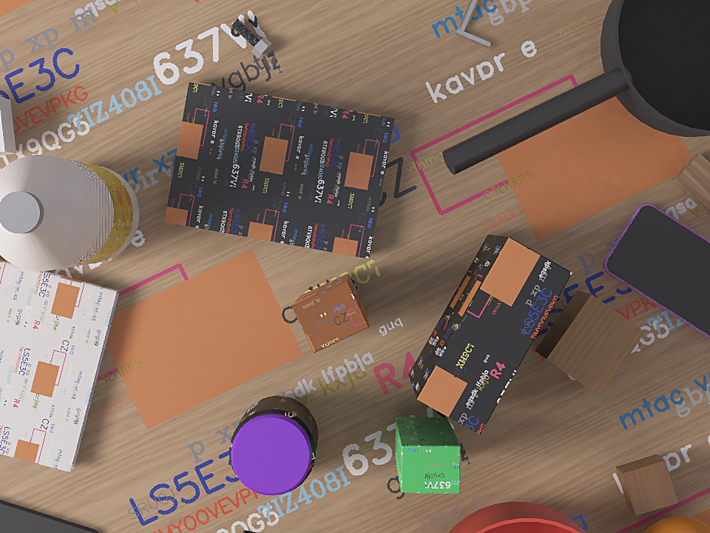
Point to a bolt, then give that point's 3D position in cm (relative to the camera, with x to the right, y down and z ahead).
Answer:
(252,38), at (-9.1, -20.2, 143.5)

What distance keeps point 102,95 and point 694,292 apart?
22.03 inches

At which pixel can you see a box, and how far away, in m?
(487, 331), 1.252 m

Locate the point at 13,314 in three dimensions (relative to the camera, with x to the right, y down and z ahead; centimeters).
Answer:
(-30.3, 4.2, 143.4)

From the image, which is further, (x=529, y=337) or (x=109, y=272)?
(x=109, y=272)

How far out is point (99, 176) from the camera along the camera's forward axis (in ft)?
4.251

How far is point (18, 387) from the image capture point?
1.436 meters

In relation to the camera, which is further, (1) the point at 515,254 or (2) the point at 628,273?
(2) the point at 628,273

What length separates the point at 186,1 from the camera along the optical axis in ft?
4.744

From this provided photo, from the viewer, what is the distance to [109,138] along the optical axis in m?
1.450

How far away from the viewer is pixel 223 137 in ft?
4.681

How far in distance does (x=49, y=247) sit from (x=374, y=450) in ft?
1.322

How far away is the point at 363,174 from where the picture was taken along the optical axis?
1.428m

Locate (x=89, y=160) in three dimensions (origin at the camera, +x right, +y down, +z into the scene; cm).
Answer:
(-23.8, -9.5, 145.0)

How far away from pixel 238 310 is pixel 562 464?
12.74 inches

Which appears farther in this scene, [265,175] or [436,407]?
[265,175]

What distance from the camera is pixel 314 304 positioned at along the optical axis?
1.270 m

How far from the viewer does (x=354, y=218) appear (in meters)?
1.429

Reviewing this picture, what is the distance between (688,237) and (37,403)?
0.599m
